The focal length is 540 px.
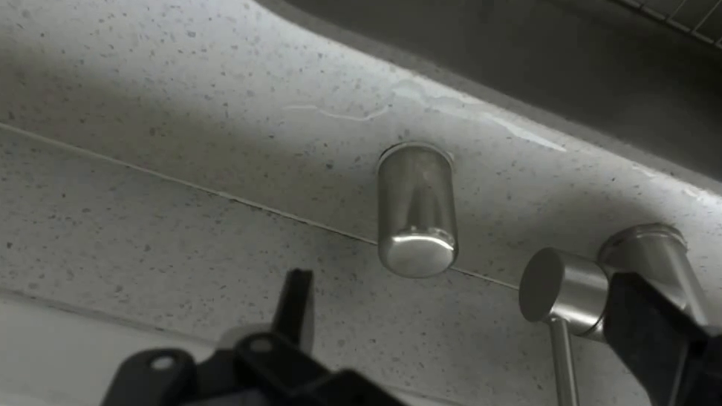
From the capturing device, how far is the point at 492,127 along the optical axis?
30.2 centimetres

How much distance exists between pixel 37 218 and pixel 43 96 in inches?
2.74

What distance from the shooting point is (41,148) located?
0.317 m

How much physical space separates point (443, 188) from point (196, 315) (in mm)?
147

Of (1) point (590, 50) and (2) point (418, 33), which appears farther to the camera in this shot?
(1) point (590, 50)

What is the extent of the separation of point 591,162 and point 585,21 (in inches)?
8.14

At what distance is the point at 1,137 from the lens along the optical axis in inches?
12.28

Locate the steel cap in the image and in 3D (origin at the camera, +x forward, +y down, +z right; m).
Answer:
[417,211], at (0.277, 0.005, 0.029)

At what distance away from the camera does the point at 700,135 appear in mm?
384

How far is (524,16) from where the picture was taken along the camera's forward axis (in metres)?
0.415

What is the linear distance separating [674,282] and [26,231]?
0.357 meters

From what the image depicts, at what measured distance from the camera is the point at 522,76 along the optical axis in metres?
0.338

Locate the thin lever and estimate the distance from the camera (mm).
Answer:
(564,362), 280 mm

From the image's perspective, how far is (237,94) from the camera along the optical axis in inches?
11.59

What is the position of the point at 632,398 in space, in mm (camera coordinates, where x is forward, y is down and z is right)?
(365, 132, 184)

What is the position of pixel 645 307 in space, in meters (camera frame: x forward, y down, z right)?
(0.137, 0.027, 0.072)

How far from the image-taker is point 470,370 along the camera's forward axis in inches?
12.88

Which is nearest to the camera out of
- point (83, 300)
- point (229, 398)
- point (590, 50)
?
point (229, 398)

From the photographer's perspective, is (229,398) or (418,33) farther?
(418,33)
